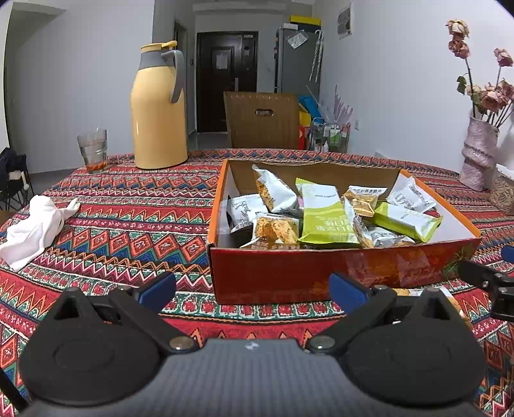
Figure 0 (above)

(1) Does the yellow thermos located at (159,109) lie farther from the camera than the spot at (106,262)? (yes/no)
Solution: yes
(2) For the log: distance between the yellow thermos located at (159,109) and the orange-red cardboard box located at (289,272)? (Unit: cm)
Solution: 47.1 cm
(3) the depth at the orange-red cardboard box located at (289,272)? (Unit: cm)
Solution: 19.1 cm
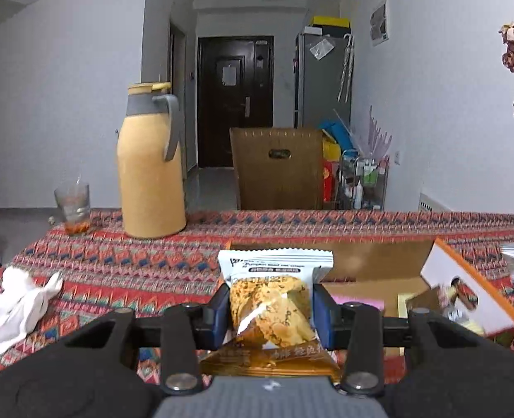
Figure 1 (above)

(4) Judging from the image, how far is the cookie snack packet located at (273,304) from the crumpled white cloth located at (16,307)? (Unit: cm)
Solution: 39.6 cm
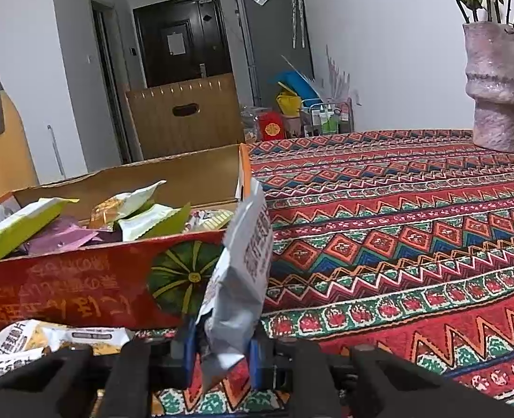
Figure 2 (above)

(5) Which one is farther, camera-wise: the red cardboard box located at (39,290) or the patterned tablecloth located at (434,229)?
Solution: the patterned tablecloth
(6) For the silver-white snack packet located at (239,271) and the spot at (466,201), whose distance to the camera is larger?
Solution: the spot at (466,201)
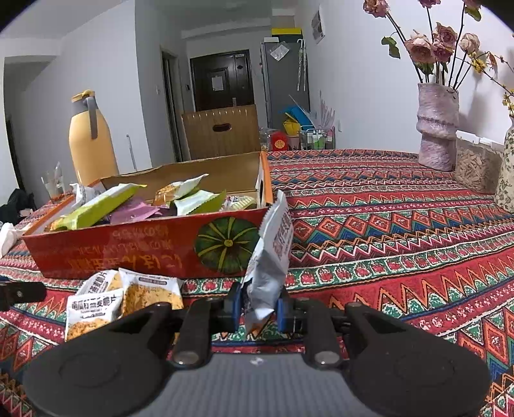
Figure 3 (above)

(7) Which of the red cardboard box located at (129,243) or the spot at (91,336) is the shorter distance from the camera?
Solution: the spot at (91,336)
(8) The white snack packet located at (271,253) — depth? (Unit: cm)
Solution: 11.0 cm
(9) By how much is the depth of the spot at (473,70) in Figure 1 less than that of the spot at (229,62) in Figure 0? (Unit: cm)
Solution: 300.9 cm
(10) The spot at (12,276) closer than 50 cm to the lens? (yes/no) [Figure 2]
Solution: yes
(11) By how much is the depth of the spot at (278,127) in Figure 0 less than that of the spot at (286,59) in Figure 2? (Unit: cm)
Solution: 174.1 cm
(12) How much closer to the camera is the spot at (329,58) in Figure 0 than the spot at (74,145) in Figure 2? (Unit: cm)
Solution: 41.6 cm
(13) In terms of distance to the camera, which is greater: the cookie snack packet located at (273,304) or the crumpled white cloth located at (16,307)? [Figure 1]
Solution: the crumpled white cloth
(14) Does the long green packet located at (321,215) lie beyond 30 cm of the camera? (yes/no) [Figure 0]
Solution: no
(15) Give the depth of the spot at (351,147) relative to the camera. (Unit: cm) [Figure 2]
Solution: 62.2 cm
